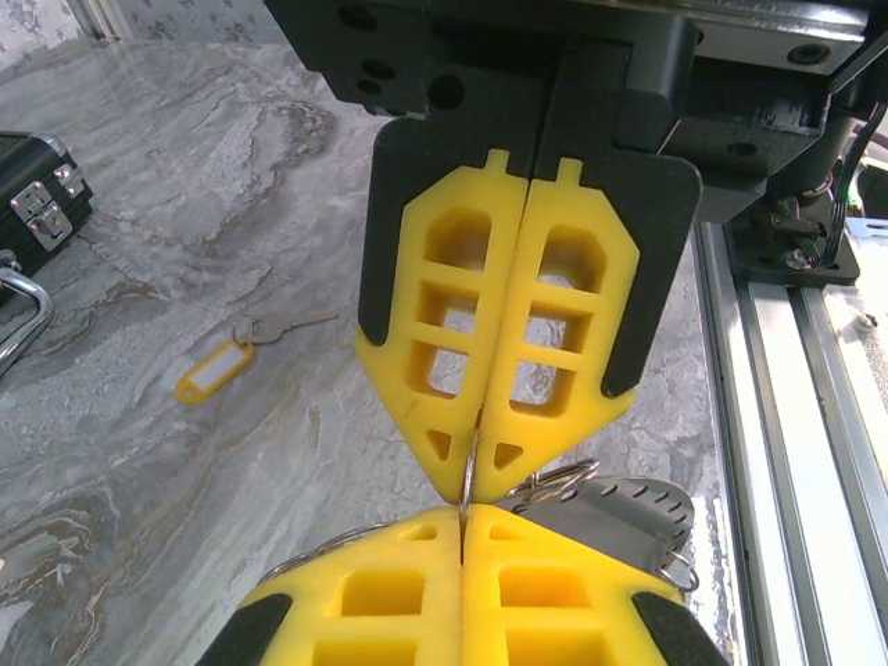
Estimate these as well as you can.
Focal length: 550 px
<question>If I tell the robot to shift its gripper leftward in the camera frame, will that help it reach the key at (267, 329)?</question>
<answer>yes</answer>
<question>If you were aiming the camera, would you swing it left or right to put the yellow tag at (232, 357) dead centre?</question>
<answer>left</answer>
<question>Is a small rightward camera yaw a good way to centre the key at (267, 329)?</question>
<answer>no</answer>
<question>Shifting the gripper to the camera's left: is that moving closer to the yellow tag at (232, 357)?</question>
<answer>yes</answer>
